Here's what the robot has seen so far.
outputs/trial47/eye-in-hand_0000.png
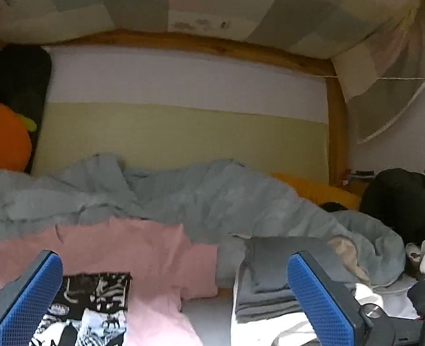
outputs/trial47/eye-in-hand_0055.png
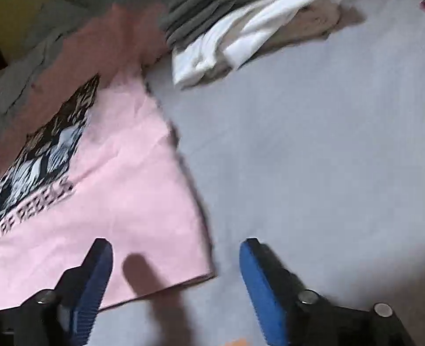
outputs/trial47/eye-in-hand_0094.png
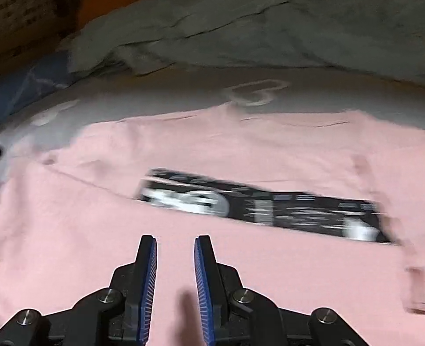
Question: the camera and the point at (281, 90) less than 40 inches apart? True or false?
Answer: true

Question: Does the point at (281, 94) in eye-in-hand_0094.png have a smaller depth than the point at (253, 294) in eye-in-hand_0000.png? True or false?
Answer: false

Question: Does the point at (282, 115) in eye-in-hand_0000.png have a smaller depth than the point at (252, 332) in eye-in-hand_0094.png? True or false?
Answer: false

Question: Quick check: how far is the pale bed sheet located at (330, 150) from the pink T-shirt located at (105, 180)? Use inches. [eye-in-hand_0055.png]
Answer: 6.2 inches

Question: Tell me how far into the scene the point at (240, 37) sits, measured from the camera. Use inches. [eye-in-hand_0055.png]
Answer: 9.1 inches

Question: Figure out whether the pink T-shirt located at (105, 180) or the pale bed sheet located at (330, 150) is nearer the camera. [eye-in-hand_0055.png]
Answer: the pale bed sheet

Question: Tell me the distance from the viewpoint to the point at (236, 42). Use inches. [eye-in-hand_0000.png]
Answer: 47.6 inches

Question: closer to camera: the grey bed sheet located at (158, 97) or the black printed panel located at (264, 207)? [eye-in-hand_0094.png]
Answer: the black printed panel

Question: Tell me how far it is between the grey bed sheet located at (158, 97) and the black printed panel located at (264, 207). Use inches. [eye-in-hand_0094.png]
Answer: 13.5 inches

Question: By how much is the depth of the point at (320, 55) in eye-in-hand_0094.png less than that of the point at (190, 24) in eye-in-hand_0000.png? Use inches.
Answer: 18.4 inches

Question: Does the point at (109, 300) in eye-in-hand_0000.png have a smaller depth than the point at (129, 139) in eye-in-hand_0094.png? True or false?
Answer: false

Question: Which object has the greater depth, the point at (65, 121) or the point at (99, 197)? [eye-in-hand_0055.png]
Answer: the point at (65, 121)

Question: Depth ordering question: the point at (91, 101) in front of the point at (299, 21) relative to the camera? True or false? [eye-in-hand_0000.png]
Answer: false

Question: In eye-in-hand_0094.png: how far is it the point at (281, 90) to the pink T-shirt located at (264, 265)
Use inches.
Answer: 14.0 inches

